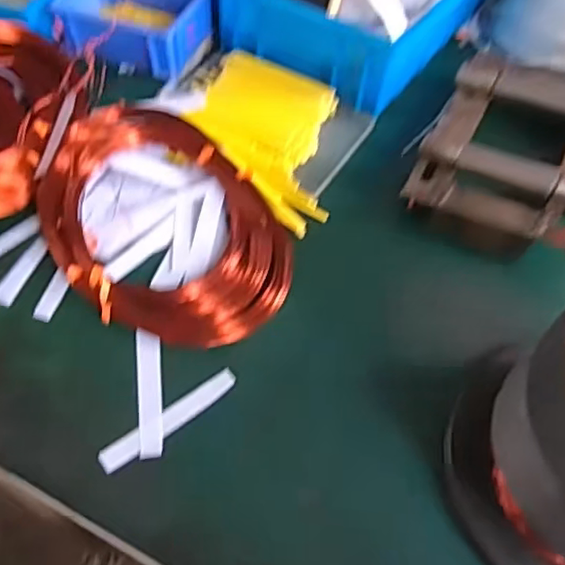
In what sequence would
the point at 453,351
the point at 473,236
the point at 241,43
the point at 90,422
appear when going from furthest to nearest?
the point at 241,43, the point at 473,236, the point at 453,351, the point at 90,422

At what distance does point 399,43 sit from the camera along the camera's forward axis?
546 mm

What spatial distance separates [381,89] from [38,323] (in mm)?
365

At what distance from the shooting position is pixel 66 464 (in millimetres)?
398

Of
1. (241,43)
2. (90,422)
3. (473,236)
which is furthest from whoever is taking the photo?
(241,43)

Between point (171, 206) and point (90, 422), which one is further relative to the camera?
point (171, 206)

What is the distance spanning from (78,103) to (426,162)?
317 mm

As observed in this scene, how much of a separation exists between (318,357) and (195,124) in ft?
0.815

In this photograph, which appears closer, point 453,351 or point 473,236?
point 453,351

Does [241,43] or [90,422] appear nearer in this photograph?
[90,422]

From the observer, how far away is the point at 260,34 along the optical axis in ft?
1.983

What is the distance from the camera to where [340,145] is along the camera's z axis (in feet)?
1.904

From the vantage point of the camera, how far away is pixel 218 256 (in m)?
0.500

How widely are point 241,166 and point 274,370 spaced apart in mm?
191

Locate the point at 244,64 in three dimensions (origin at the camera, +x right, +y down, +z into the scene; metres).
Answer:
(-0.042, -0.211, 0.604)

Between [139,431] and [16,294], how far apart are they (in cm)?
15.8

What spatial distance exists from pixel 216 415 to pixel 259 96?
30.7cm

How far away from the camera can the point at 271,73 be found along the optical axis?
596 mm

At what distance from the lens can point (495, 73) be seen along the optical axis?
1.858 feet

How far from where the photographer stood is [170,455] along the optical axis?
0.413 m

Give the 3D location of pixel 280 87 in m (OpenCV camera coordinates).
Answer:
(-0.006, -0.181, 0.586)

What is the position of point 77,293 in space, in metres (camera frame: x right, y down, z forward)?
(-0.166, 0.009, 0.473)

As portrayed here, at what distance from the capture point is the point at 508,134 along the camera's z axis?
1.958 feet
